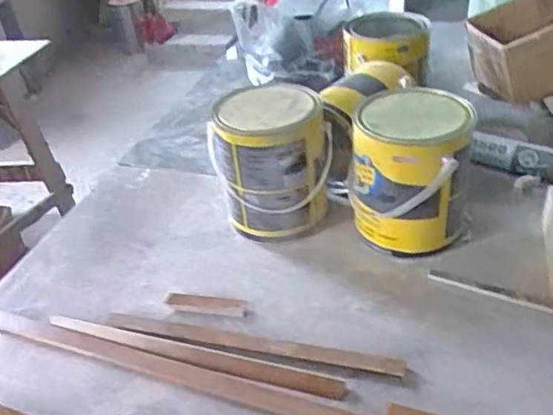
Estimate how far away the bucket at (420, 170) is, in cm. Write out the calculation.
Endpoints: (414, 86), (414, 254)
Real size ≈ 21.1 cm
Apparent size = 254 − 86 = 168 px
Focal length ≈ 560 px
Distance = focal length × real size / apparent size = 560 × 21.1 / 168 = 70.3 cm
